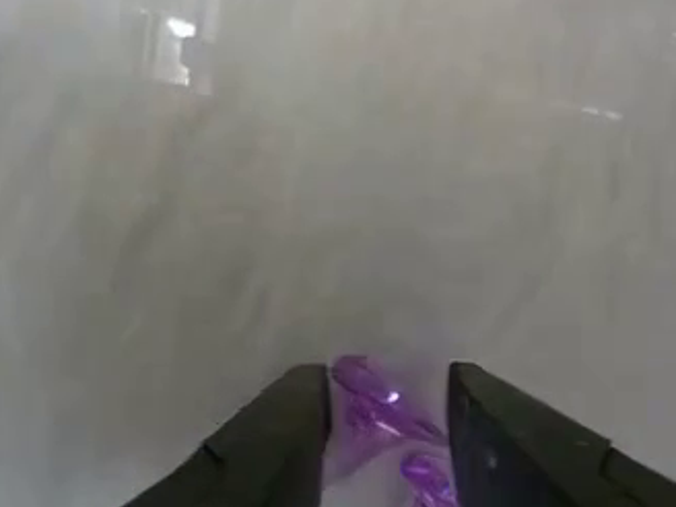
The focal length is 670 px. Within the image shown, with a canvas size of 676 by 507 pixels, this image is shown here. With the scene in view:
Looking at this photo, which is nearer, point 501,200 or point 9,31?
point 9,31

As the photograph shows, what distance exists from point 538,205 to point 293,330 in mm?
46

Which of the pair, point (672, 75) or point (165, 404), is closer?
point (165, 404)

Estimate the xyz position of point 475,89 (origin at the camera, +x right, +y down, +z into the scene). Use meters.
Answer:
(0.021, -0.025, 0.105)

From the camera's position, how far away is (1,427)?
0.294 feet

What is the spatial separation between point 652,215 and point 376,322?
0.055 meters

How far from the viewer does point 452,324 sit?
0.111 m

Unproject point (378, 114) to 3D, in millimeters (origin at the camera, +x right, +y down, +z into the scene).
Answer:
(6, -21, 101)

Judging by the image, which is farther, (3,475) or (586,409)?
(586,409)

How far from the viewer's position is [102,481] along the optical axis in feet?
0.313

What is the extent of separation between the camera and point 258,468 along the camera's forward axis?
0.069 m

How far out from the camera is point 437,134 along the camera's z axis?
0.104m

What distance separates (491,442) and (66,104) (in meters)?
0.070

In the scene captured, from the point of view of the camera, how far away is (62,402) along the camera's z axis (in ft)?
0.302

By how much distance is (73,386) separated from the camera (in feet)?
0.302

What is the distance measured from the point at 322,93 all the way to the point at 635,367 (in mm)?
78

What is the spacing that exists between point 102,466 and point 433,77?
0.076m

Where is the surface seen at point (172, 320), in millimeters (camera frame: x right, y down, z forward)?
(-24, 10, 95)

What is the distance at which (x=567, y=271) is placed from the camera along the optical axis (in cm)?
11.7

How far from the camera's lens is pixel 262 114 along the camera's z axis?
0.095 metres
